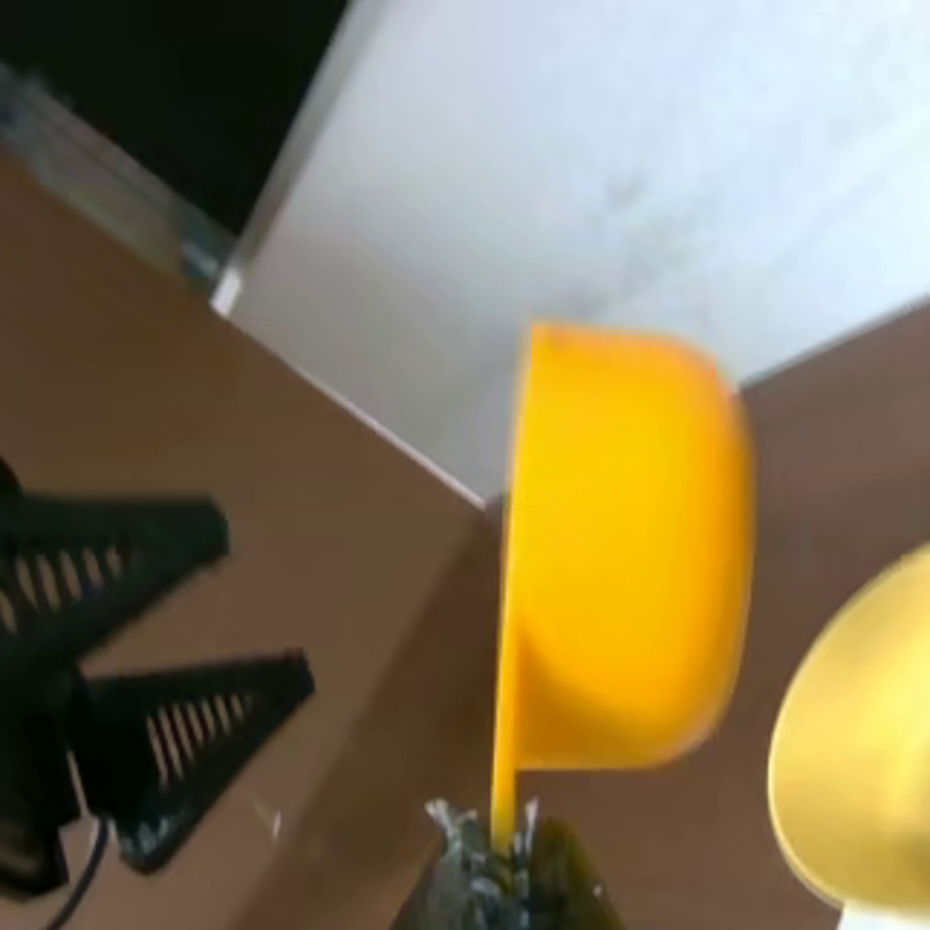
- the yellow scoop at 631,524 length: 2.0 inches
